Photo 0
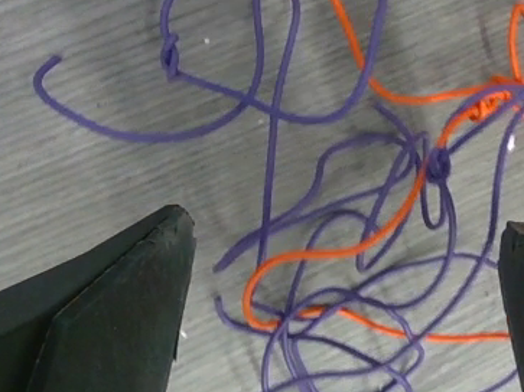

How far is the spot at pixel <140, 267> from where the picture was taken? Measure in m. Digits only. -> 0.118
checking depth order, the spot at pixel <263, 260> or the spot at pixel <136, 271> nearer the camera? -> spot at pixel <136, 271>
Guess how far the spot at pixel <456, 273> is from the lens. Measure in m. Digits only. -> 0.199
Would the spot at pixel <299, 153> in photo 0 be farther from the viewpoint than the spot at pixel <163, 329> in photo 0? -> yes
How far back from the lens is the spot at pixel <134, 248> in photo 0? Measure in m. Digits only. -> 0.119
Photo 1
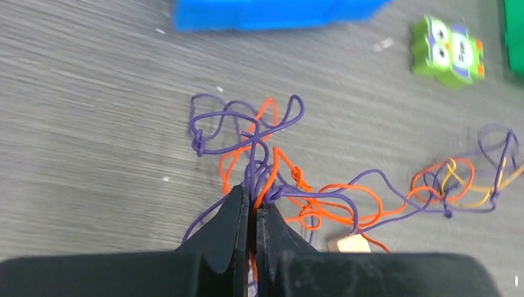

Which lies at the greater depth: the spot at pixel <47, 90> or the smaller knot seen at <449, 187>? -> smaller knot seen at <449, 187>
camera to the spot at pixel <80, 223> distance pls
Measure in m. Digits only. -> 0.195
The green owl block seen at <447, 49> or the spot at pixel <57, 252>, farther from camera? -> green owl block seen at <447, 49>
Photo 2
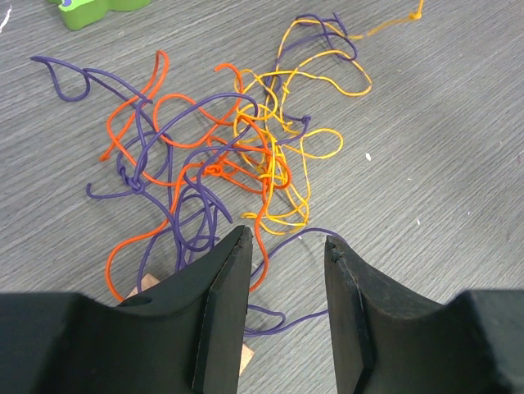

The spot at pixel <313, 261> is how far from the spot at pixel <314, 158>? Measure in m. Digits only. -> 0.071
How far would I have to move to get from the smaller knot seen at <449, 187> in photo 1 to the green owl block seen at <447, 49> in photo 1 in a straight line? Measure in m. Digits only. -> 0.122
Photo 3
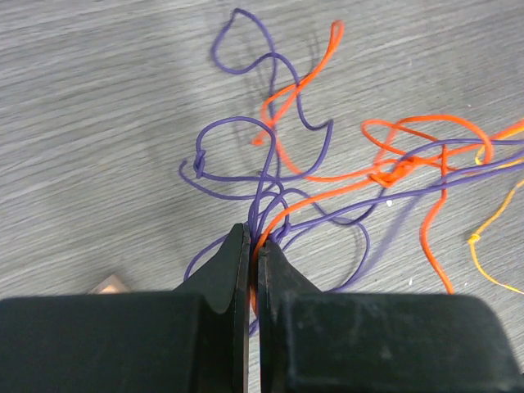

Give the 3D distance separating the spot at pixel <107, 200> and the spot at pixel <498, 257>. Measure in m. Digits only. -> 0.271
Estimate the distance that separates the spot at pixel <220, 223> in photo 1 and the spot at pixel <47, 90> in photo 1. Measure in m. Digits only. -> 0.164
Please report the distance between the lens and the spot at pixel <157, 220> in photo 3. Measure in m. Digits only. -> 0.186
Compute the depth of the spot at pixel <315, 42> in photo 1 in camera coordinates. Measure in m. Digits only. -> 0.283
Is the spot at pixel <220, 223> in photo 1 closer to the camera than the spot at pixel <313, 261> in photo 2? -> yes
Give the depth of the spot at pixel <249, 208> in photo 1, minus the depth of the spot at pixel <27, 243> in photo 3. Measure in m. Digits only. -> -0.047
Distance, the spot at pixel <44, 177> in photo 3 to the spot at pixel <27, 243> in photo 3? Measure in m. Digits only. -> 0.034
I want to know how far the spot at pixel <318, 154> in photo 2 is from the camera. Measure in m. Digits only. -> 0.247
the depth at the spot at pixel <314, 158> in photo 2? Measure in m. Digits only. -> 0.246
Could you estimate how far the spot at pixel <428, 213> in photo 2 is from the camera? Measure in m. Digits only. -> 0.259
